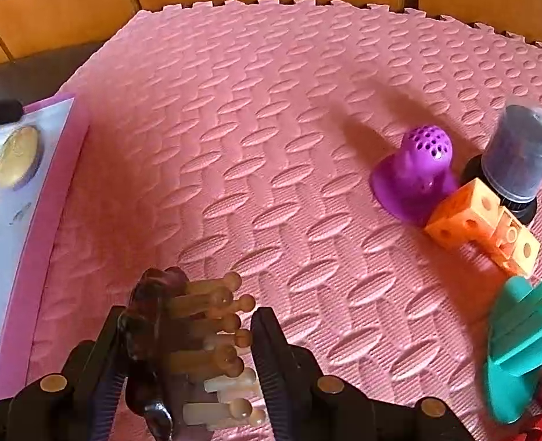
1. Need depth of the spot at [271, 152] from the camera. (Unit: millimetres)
237 millimetres
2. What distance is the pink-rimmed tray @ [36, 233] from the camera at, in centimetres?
18.0 centimetres
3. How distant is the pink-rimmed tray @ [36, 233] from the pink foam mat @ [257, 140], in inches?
6.2 inches
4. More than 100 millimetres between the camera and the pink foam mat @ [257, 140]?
yes
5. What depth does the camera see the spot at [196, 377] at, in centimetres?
9.3 centimetres
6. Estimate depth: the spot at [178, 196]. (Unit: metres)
0.222 metres
